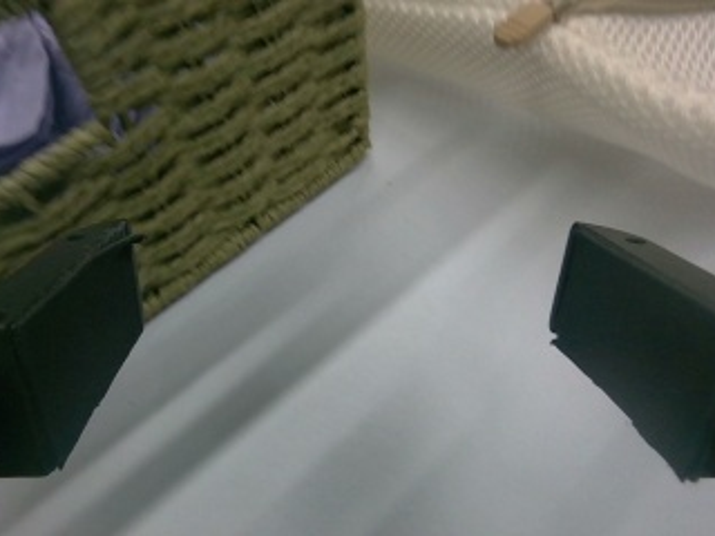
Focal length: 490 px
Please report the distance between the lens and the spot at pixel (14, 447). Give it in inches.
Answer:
Approx. 2.5 inches
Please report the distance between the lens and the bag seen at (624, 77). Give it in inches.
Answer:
Approx. 6.0 inches
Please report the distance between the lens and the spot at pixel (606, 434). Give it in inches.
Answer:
Approx. 5.5 inches
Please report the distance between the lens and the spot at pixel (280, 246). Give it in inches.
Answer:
Approx. 7.1 inches
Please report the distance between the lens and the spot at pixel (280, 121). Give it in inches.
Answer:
Approx. 6.1 inches
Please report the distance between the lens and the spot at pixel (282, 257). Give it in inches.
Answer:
Approx. 7.0 inches
